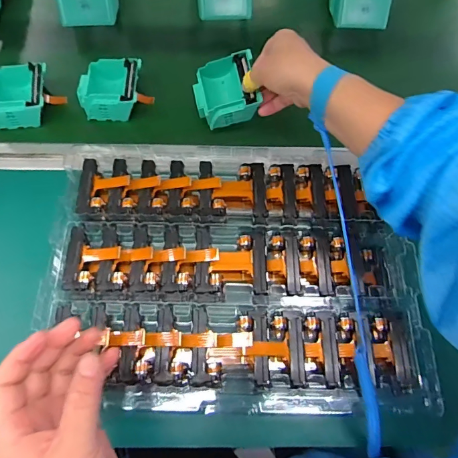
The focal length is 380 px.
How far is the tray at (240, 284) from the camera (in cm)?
39.7
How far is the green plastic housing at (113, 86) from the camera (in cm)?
50.0
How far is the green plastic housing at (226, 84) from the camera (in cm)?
47.4
